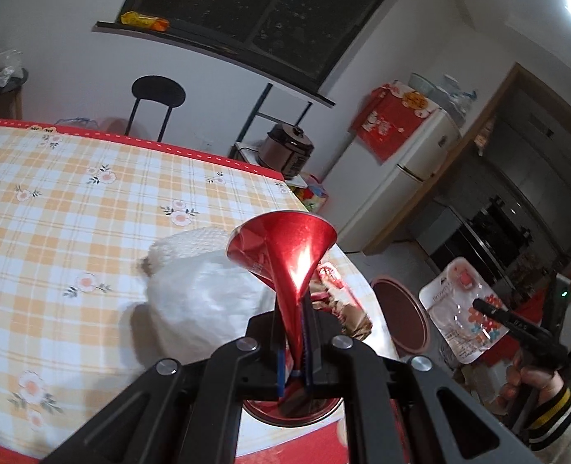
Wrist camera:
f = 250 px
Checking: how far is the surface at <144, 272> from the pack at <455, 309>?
47.5 cm.
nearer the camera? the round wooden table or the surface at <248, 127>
I can't find the round wooden table in this picture.
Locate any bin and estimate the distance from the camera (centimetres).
<402, 314>, 73.1 cm
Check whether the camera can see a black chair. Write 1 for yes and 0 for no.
1
